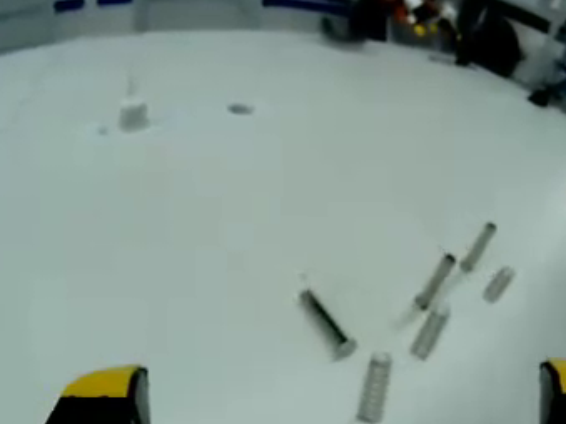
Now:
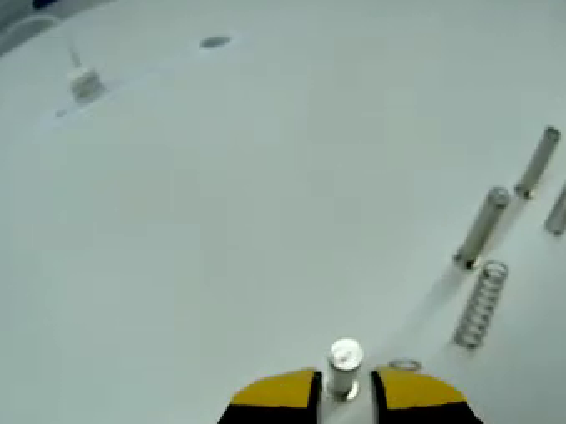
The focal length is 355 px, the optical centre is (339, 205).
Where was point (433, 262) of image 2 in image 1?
[399, 303]
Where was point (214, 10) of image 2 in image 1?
[237, 78]
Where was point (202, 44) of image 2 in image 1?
[230, 107]
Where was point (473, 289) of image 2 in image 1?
[424, 322]
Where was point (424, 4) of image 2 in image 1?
[410, 110]
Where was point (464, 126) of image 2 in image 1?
[429, 216]
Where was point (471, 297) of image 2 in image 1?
[423, 327]
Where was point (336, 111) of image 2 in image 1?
[337, 190]
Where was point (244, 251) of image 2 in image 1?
[270, 275]
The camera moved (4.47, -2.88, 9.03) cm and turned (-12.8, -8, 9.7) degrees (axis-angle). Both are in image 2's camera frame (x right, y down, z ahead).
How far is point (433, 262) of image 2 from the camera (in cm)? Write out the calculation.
Match in image 1: (399, 303)
Lens distortion: small
Corrected for the turn = (399, 303) rotated by (12.8, 8, -9.7) degrees = (458, 208)
Parallax in y = 208 - 262 = -54 px
Pixels from centre = 208 - 205 = 3 px
Depth = (focal length * move down - pixels from centre * move ahead) / parallax = (355 * (-2.88) - 3 * 9.03) / (-54) = (-1022.4 - 27.09) / (-54) = -1049.49 / (-54) = 19.4 cm
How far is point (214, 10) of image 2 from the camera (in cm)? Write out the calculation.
Match in image 1: (237, 78)
Lens distortion: too large to triangulate
Estimated depth ≈ 48.9 cm
